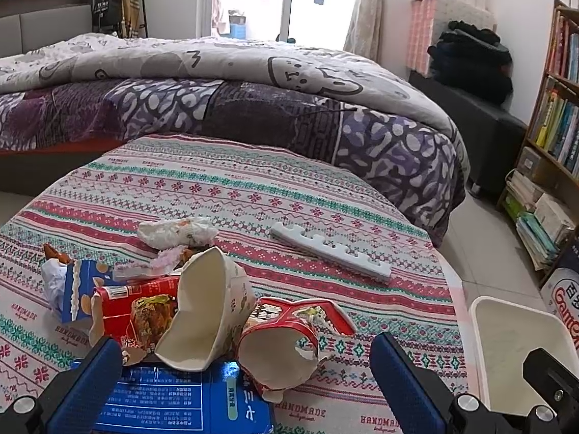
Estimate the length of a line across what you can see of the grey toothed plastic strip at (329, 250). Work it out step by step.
True span ≈ 15.0 cm
Edge pixels: (271, 227), (390, 275)
Span in pixels = √((390 − 271)² + (275 − 227)²) = 128 px
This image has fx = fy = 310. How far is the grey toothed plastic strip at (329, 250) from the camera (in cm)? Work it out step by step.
Distance = focal length × true span ÷ span in pixels = 310 × 15.0 ÷ 128 = 36.3 cm
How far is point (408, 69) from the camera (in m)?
1.939
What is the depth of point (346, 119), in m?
0.554
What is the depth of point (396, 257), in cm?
36.4
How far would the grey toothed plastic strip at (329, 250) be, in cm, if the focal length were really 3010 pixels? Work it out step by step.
Distance = focal length × true span ÷ span in pixels = 3010 × 15.0 ÷ 128 = 352.7 cm
